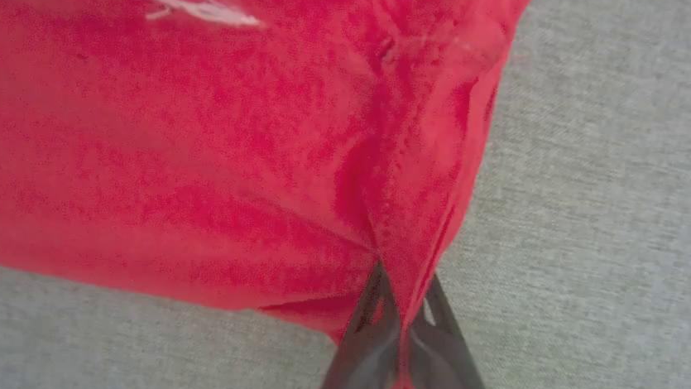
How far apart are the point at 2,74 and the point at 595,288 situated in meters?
0.166

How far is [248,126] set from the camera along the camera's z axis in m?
0.105

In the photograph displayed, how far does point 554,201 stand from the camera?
10.6cm

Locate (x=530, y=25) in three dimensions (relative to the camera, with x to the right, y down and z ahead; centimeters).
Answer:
(4.9, -4.5, 10.7)

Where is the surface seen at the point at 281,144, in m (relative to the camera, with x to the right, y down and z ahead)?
(-0.015, -0.012, 0.105)

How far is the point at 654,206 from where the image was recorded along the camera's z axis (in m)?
0.105

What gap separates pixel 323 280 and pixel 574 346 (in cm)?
7.4

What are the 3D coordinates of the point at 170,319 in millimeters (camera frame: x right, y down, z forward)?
(-47, 35, 114)

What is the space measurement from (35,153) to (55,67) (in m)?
0.023

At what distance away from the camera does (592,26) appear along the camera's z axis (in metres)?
0.106

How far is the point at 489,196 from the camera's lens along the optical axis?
0.352 feet

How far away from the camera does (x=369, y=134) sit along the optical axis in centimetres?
10.2

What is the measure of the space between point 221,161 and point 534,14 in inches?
3.52

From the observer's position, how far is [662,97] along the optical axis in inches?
4.13

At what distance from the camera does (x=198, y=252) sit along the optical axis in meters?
0.110

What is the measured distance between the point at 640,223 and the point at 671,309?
0.091 ft

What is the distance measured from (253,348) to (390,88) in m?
0.078

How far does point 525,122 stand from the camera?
0.107m
